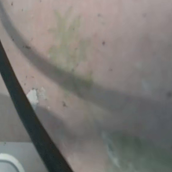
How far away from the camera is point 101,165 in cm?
8.1

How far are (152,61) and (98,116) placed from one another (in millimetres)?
24

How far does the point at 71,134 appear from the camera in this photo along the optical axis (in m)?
0.089

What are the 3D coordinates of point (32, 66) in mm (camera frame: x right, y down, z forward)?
(-26, -9, 102)

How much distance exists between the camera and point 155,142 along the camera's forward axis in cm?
7.1

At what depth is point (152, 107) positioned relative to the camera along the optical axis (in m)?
0.072

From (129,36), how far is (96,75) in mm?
16

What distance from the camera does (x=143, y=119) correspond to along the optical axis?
73 mm

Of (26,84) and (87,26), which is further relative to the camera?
(26,84)

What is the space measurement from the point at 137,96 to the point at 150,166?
2.0 centimetres

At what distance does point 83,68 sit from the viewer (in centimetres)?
8.5

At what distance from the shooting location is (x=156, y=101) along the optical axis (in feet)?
0.233

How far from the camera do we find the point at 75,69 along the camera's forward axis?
3.42 inches

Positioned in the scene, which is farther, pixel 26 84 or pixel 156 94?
pixel 26 84

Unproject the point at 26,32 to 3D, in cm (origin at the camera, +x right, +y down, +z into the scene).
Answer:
(-3.0, -2.5, 10.3)

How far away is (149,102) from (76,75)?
0.027 meters

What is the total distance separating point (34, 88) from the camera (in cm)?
10.1

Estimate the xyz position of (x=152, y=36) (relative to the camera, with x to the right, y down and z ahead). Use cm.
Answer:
(1.8, -1.3, 7.2)

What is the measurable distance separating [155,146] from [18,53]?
0.242ft
